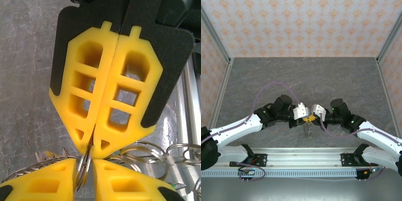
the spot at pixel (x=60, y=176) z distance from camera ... 0.070 m
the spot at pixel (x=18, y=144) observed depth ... 0.247 m
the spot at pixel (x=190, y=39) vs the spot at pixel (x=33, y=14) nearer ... the spot at pixel (x=190, y=39)
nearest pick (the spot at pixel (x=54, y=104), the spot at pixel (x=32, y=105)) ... the spot at pixel (x=54, y=104)
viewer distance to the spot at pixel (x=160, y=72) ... 0.070 m
